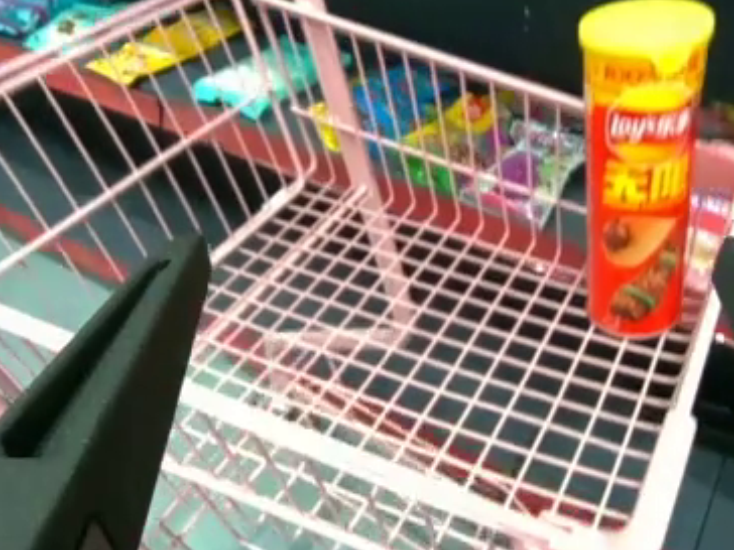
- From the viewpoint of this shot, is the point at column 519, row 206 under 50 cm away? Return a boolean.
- false
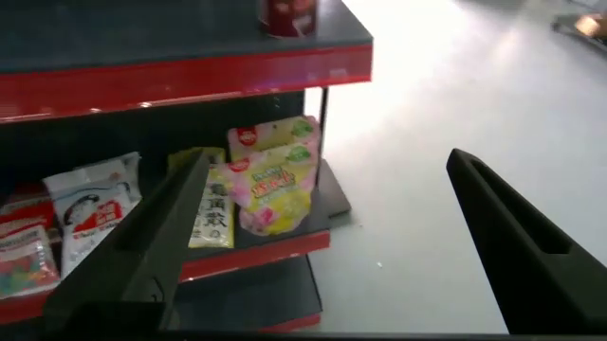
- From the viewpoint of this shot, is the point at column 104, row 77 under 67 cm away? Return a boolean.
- true
